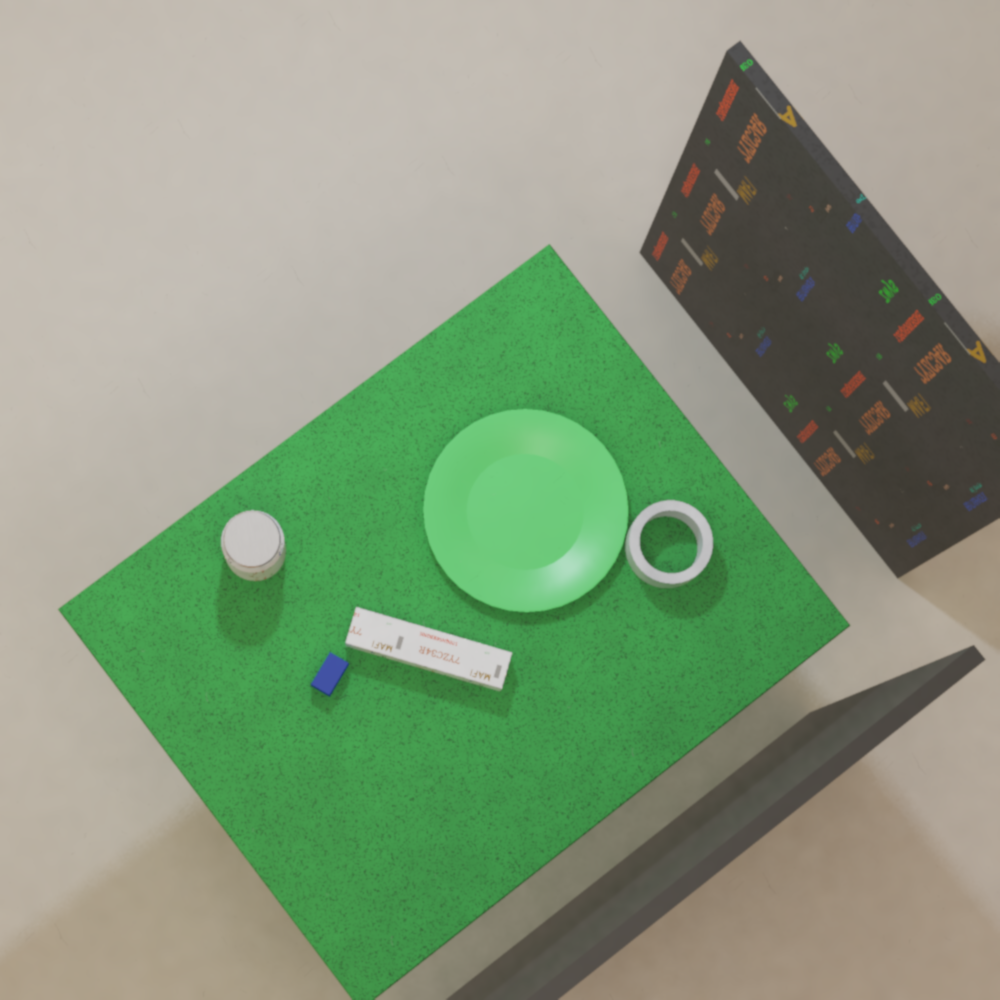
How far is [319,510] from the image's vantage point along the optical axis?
120.30 inches

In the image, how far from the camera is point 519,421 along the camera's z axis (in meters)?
3.070

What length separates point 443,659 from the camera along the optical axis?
2.999 metres

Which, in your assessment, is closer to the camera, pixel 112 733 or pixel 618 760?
pixel 618 760

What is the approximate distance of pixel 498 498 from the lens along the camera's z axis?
3065 millimetres

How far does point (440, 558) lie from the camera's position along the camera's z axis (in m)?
3.036

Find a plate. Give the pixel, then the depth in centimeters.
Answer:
[525,510], 306.5 centimeters

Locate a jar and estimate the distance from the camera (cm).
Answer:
[253,545], 294.0 cm

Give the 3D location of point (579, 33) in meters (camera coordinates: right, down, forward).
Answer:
(0.119, -0.698, 3.821)

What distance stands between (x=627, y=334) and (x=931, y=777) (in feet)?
2.558

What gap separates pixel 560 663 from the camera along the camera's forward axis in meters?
3.043

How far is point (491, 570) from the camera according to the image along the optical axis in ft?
9.999

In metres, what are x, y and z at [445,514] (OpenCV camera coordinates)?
(-0.065, 0.017, 3.051)

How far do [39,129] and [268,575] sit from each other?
3.457 feet

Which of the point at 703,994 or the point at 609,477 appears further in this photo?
the point at 703,994

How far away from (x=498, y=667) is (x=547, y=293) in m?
0.466

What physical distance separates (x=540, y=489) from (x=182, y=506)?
79.3 centimetres

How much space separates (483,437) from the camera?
306.6 cm
